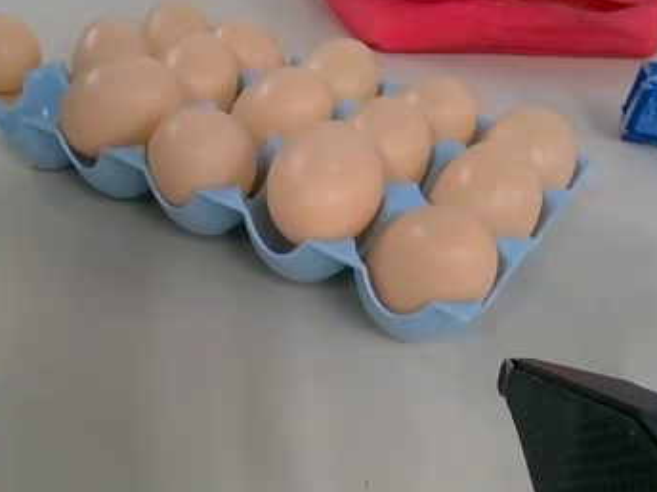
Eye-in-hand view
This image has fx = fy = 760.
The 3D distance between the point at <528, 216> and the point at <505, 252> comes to 27 millimeters.
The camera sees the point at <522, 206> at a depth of 297 millimeters.
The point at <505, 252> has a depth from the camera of 278 millimeters.
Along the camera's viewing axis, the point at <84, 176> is 311 millimeters out.
